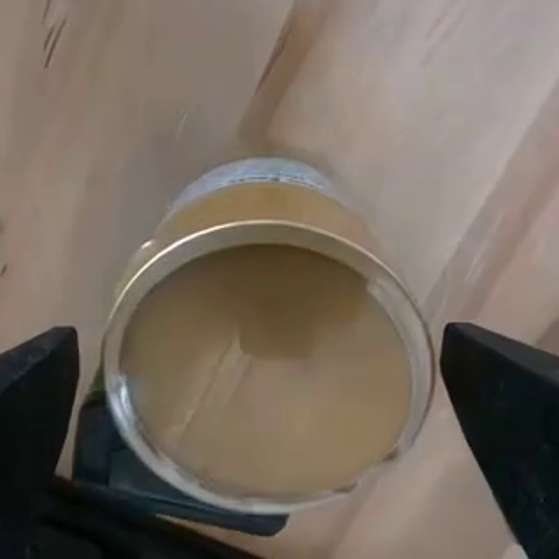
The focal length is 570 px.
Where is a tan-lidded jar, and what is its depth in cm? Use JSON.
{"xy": [270, 372], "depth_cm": 10.2}
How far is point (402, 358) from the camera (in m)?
0.099
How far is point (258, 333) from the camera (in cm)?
10.0
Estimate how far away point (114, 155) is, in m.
0.204
